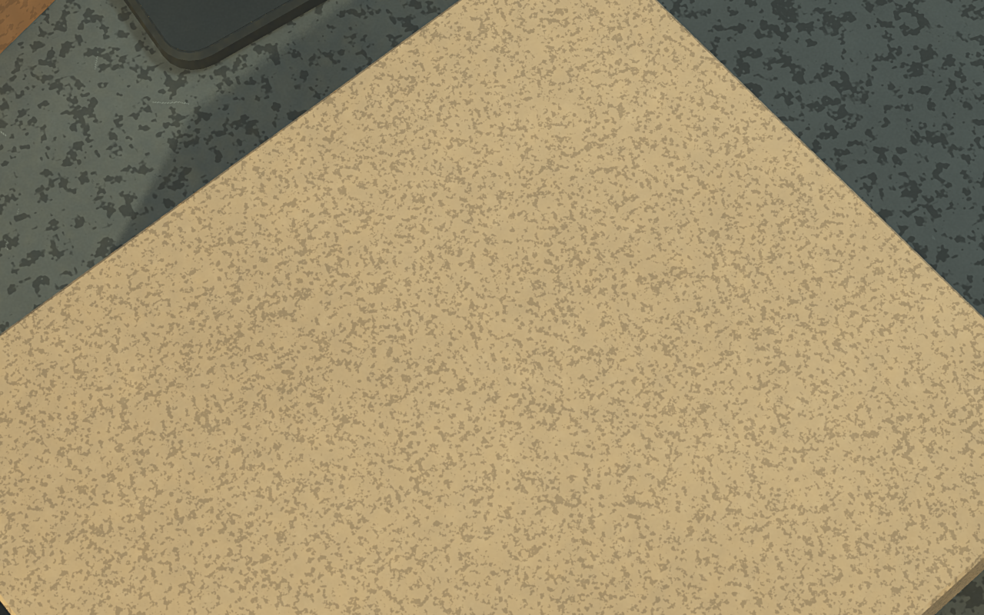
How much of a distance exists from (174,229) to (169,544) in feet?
0.239

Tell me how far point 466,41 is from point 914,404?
0.133 m

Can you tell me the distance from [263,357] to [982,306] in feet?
0.649

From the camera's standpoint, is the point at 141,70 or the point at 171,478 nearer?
the point at 171,478

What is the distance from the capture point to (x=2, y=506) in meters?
0.404

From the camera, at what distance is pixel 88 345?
0.418 m

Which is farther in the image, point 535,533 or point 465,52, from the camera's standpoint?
point 465,52

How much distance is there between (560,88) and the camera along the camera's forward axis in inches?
17.50

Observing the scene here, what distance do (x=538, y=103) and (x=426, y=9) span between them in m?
0.104

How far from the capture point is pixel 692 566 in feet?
1.314

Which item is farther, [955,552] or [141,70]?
[141,70]

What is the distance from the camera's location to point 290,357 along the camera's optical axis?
16.45 inches

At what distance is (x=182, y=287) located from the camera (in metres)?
0.424

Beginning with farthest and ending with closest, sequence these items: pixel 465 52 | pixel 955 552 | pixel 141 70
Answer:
pixel 141 70
pixel 465 52
pixel 955 552

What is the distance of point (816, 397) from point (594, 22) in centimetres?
10.5

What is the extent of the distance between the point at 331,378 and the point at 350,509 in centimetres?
3.0

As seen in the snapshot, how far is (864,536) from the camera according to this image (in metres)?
0.403

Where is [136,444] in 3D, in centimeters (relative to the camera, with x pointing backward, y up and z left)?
(-41.0, -2.9, 7.6)

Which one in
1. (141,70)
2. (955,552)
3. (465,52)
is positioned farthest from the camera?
(141,70)

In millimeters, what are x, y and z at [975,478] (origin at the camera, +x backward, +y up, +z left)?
(-409, -36, -103)

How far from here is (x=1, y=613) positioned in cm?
46.8

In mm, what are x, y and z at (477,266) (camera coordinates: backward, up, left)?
(-427, 9, 3)

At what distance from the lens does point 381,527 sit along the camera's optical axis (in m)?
0.403
